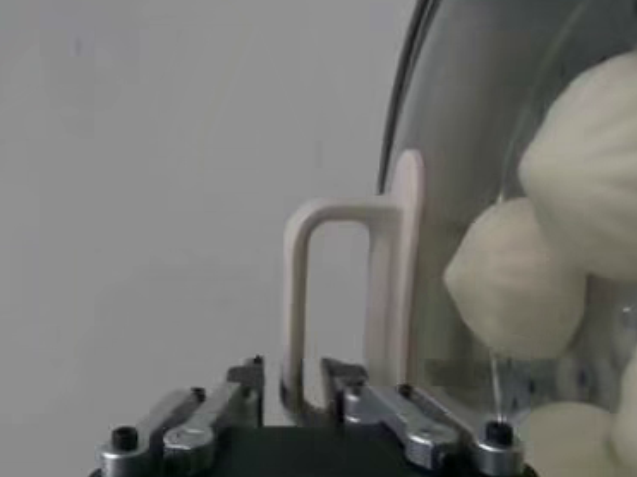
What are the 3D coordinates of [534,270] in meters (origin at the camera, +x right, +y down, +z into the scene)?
(0.092, 0.014, 0.252)

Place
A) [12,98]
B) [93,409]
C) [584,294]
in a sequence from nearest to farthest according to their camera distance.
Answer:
[584,294] < [12,98] < [93,409]

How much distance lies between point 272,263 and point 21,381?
26.7 centimetres

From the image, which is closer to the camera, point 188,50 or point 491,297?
point 491,297

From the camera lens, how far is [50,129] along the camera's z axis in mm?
479

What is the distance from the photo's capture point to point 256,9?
1.593 feet

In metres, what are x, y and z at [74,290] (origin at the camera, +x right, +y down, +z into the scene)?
(-0.227, 0.049, 0.504)

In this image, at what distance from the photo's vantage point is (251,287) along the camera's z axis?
52.4cm

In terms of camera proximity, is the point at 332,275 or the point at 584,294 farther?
the point at 332,275

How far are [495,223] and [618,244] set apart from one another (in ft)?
0.244

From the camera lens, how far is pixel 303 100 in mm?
502

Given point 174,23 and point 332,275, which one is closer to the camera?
point 174,23

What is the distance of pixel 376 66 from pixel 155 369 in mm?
346

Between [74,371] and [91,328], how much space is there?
0.047 metres

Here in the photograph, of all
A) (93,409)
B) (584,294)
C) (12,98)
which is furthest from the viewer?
(93,409)

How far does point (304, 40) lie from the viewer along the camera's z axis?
0.495 metres

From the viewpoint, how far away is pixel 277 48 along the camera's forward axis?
1.618ft

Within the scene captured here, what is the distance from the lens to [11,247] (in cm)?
49.2

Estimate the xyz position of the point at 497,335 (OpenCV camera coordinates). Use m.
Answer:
(0.080, 0.044, 0.262)

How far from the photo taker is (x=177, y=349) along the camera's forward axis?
20.62 inches

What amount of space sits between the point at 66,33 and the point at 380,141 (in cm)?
29.1

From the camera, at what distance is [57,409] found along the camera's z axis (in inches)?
20.51

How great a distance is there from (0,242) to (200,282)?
0.611ft
